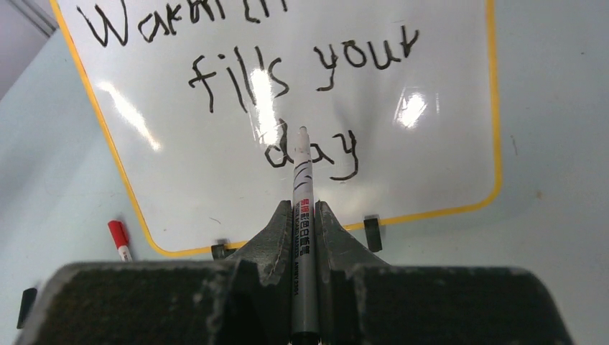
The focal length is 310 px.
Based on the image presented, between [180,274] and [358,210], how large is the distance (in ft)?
0.867

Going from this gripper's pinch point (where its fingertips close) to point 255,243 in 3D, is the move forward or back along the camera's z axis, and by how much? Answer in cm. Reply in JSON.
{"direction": "back", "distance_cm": 5.6}

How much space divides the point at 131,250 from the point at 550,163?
46.3 cm

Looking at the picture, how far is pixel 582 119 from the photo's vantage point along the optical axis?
31.7cm

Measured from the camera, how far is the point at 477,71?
244mm

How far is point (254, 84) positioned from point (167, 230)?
0.568 feet

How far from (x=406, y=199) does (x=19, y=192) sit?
0.546 m

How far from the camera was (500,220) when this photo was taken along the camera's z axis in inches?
11.35

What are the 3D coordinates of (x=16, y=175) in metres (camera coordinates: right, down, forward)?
(-0.450, 0.003, 0.474)

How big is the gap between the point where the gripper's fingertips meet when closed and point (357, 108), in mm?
141

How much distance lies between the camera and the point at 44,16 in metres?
0.694

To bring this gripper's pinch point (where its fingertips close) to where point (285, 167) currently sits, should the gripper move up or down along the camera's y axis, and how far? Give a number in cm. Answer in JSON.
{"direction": "up", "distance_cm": 2.3}

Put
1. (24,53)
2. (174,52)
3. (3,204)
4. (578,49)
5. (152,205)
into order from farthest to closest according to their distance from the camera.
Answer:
(24,53) → (3,204) → (578,49) → (152,205) → (174,52)

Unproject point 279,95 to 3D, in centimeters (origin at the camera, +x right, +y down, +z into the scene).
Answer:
(-2.3, -6.7, 26.5)

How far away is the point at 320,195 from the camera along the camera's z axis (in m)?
0.289

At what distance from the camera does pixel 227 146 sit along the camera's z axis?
28.3 cm

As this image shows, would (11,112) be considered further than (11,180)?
Yes

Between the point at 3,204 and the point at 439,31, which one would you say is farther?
the point at 3,204

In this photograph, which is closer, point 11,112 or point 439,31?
point 439,31

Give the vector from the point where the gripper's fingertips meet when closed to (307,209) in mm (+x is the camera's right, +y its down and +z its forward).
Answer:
(1, -2, -20)

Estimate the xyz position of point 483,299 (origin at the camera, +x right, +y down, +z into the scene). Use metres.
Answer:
(0.018, 0.013, 0.032)

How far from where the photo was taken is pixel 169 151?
0.946 ft

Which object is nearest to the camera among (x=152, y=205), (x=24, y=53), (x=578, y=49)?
(x=152, y=205)

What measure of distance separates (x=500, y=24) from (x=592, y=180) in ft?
0.772

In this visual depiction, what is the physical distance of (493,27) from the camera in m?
0.236

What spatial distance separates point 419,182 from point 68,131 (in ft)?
1.786

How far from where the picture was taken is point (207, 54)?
25.9 cm
